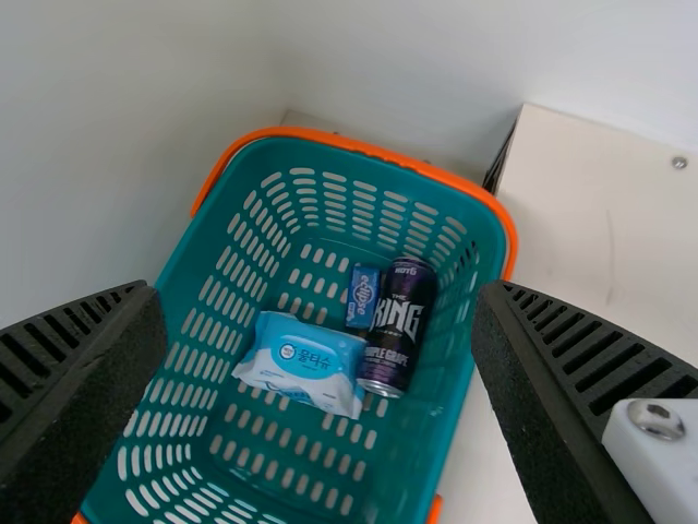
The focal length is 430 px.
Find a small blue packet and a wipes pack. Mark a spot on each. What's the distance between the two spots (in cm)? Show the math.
Small blue packet: at (362, 296), depth ≈ 51.6 cm
Wipes pack: at (303, 364), depth ≈ 47.0 cm
Gap across the image ≈ 9.7 cm
Depth gap = 51.6 − 47.0 = 4.6 cm
Straight-line distance = √(gap across the image² + depth gap²) = √(9.7² + 4.6²) = 10.7 cm
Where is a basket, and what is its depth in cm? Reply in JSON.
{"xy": [436, 438], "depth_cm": 30.6}
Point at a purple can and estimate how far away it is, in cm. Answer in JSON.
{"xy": [400, 325], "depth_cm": 46.6}
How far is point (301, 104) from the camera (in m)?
0.602
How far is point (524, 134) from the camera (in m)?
0.456
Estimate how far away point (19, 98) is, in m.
0.274
